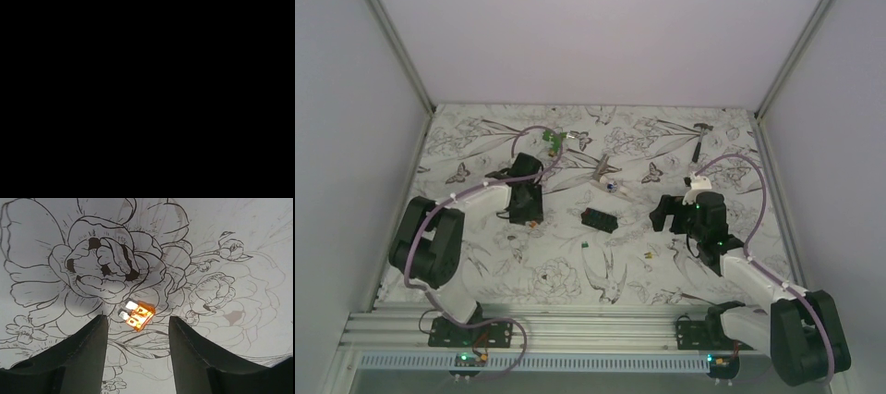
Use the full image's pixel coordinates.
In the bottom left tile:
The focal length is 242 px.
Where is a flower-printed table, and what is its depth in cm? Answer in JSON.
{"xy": [263, 210], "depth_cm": 12.9}
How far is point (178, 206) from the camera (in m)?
0.126
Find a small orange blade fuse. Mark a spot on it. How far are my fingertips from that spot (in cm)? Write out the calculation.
Where the fingertips would meet: pixel (130, 320), depth ≈ 15.0 cm
Small orange blade fuse: pixel (137, 315), depth ≈ 15.8 cm
Ahead = object depth - fingertip depth = 15.8 - 15.0 = 0.8 cm
Right of the fingertips ≈ 0.5 cm
Down from the fingertips ≈ -0.2 cm
Distance = √(ahead² + right² + down²) = √(0.8² + 0.5² + (-0.2)²) = 1.0 cm
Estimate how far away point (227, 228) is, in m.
0.133
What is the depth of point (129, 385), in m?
0.194
